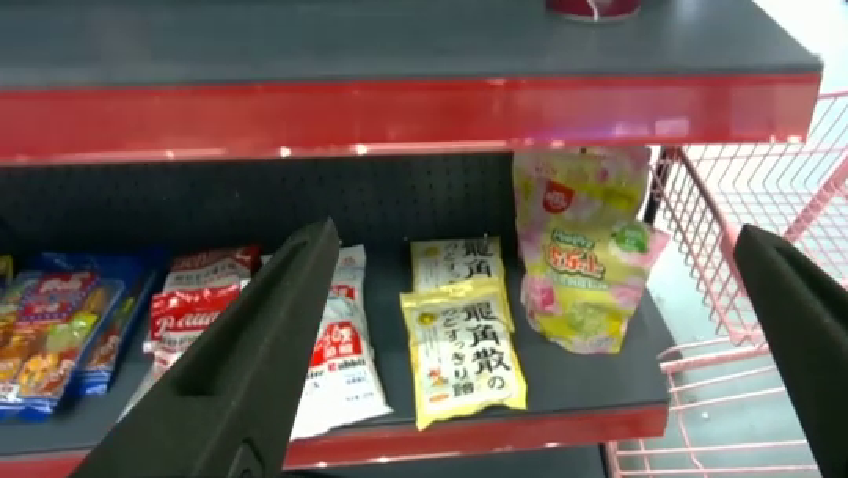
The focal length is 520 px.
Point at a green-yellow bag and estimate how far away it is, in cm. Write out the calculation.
Pixel: (589, 246)
Edges: (520, 255), (665, 245)
Span in the image = √((665 - 520)² + (255 - 245)²) = 145 px
True span ≈ 16.3 cm
Depth = focal length · true span / span in the image = 520 · 16.3 / 145 = 58.5 cm
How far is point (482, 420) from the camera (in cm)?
55.7
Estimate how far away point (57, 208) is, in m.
0.67
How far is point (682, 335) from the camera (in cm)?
114.6
